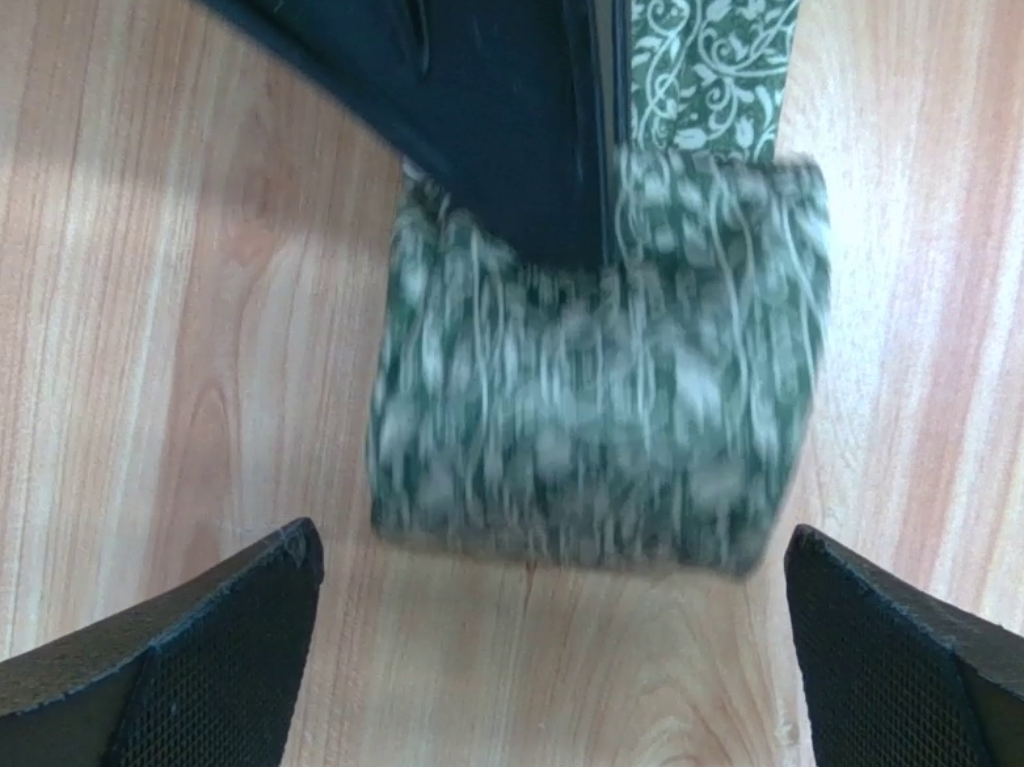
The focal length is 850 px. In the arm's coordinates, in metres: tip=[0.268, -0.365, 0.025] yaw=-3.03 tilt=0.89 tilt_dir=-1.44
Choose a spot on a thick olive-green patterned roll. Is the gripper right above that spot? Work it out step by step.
Thick olive-green patterned roll: pixel (601, 403)
Spot straight below the gripper: (551, 549)
Error right in the image ≈ 0.008 m
Error up in the image ≈ 0.024 m
Image right, in the arm's axes = (cos(yaw), sin(yaw)) = (cos(-3.03), sin(-3.03)) = (-0.994, -0.111)
Image up, in the arm's axes = (-sin(yaw), cos(yaw)) = (0.111, -0.994)
Move = error right × image right + error up × image up = 0.008 × (-0.994, -0.111) + 0.024 × (0.111, -0.994) = (-0.005, -0.025) m
New position = tip + move = (0.268, -0.365) + (-0.005, -0.025) = (0.263, -0.390) m
Length of the move = √((-0.005)² + (-0.025)²) = 0.025 m
Lined up (within 0.02 m)? 0.025 ≥ 0.02, so no
